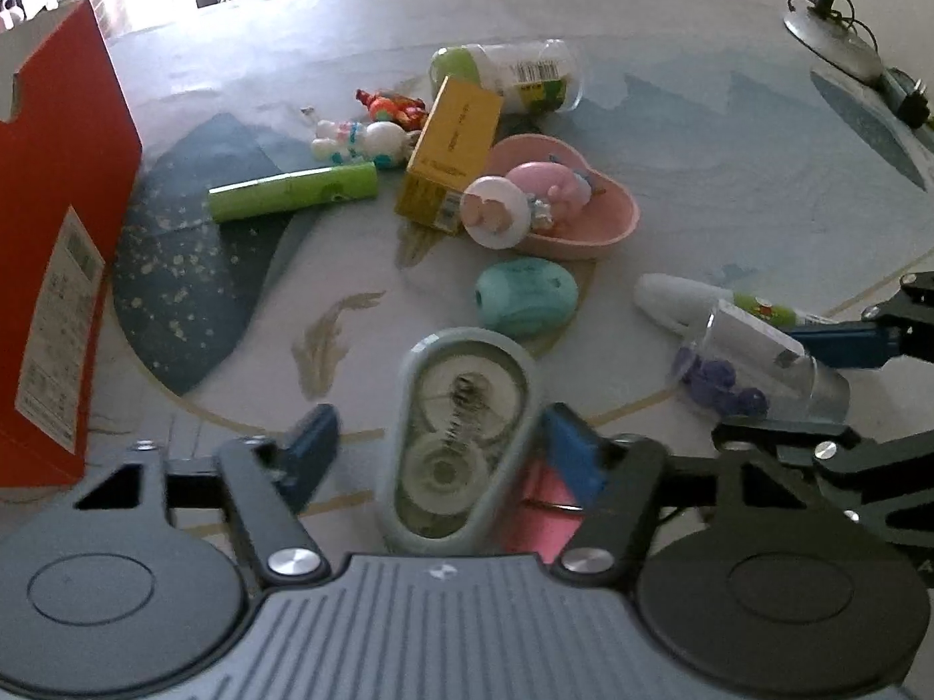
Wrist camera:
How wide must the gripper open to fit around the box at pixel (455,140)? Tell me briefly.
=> The box at pixel (455,140) is approximately 3.0 cm in width.
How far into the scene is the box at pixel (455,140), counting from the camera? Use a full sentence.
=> The image puts the box at pixel (455,140) at a depth of 20.9 cm.
